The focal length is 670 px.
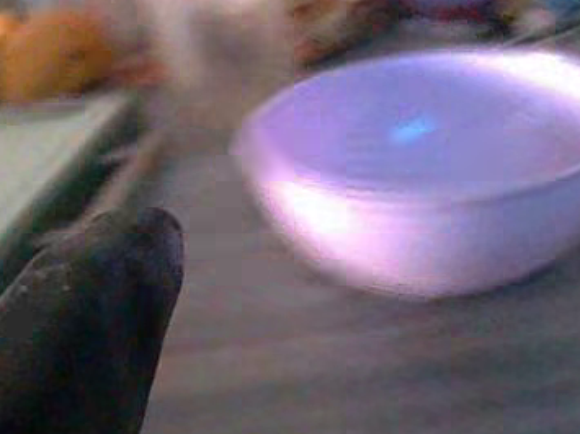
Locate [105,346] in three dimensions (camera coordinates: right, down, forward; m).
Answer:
(-0.020, 0.014, 0.074)

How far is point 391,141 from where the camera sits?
0.913 feet

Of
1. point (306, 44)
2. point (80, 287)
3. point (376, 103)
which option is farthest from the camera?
point (306, 44)

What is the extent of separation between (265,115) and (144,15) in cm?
17.6

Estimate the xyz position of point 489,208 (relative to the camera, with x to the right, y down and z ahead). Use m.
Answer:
(0.058, -0.003, 0.188)

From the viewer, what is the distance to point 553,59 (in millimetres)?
246

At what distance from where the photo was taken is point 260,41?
410mm

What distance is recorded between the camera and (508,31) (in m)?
0.47

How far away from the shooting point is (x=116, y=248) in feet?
0.27

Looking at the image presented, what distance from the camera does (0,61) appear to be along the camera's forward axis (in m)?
0.48

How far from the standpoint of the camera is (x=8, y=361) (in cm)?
6.4

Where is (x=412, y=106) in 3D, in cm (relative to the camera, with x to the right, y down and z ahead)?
(5.3, -4.8, 28.1)

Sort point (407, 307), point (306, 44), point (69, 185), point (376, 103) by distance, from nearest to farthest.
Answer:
point (407, 307) < point (376, 103) < point (69, 185) < point (306, 44)

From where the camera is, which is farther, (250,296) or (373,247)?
(250,296)

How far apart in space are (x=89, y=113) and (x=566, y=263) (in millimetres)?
294

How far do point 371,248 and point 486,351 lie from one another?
0.155 ft

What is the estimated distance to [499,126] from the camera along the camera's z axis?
26.4 centimetres

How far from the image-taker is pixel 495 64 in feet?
0.87

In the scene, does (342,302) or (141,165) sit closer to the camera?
(342,302)

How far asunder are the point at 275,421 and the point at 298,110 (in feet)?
0.42

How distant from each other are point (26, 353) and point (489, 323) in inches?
6.66

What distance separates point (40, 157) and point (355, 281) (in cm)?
20.5

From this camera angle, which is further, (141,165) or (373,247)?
(141,165)
